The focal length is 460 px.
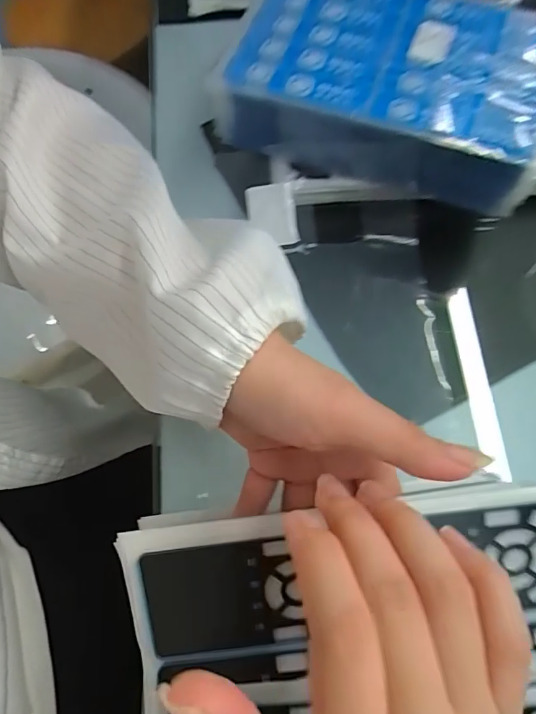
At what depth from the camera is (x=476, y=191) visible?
295 millimetres

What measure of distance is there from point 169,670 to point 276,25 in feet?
1.222

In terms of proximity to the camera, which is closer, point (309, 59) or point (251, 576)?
point (251, 576)

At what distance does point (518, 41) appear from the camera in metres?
0.292

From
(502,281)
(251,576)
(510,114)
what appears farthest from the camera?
(502,281)

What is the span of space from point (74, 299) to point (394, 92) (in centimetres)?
21.7

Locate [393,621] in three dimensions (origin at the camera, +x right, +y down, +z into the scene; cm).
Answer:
(3.6, 7.6, 12.2)

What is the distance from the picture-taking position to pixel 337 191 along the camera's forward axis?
1.084 feet

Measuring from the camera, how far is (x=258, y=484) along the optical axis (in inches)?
9.11

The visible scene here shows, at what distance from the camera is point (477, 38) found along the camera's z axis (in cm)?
29.7

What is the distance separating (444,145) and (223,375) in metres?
0.200

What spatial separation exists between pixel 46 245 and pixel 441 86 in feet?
0.773

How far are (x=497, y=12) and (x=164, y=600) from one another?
38.5 centimetres

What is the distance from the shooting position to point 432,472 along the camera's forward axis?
166 millimetres

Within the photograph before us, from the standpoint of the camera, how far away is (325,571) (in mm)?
126

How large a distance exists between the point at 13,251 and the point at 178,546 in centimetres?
15.1

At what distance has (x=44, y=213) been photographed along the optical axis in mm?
217

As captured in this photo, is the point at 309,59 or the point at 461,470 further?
the point at 309,59

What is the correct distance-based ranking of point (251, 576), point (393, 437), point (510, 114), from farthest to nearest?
1. point (510, 114)
2. point (251, 576)
3. point (393, 437)

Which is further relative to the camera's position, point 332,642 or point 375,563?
point 375,563

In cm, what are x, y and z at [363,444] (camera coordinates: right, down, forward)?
(3.5, 3.4, 16.5)

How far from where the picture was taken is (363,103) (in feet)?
0.927

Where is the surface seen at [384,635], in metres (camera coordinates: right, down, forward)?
(0.033, 0.080, 0.120)
